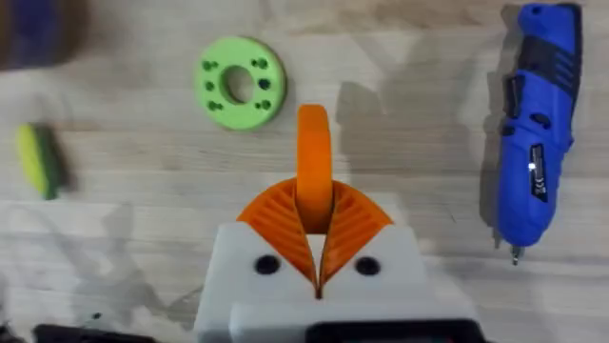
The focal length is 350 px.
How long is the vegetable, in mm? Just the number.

92

